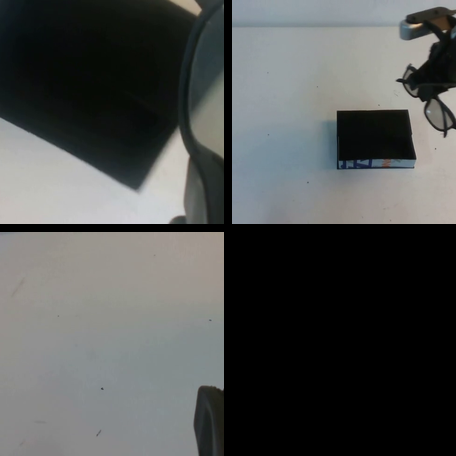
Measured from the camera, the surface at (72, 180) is 29.3 cm away.
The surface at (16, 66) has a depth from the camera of 28.1 cm.
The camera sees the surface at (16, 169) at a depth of 29.5 cm.
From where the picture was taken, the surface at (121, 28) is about 27.3 cm away.
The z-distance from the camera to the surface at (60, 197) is 29.5 cm.
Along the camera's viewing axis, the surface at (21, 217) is 29.9 cm out.
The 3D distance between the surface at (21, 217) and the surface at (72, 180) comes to 5.5 cm.
